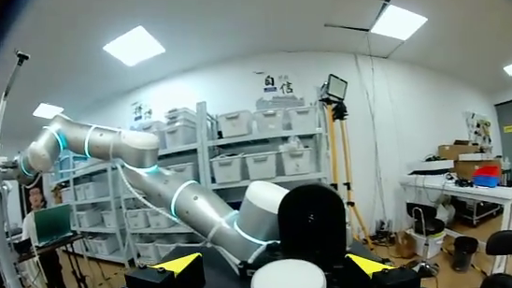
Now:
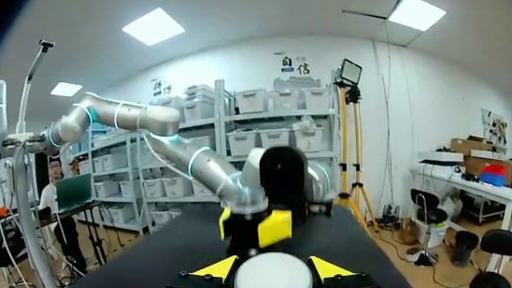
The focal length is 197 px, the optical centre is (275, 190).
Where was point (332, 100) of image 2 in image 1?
[318, 118]
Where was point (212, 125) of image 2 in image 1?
[195, 151]
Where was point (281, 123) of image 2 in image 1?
[267, 146]
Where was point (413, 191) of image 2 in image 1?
[409, 205]
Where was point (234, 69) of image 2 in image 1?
[216, 91]
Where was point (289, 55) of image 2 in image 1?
[271, 74]
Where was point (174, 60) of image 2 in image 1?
[154, 82]
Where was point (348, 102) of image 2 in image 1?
[334, 119]
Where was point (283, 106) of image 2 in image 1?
[268, 127]
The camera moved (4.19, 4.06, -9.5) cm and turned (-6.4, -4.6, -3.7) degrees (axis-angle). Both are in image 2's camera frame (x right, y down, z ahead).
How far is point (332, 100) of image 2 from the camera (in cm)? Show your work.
Match in image 1: (318, 118)
Lens distortion: too large to triangulate
Depth ≈ 177.0 cm
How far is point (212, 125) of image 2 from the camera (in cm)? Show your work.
Match in image 1: (195, 151)
Lens distortion: too large to triangulate
Depth ≈ 198.4 cm
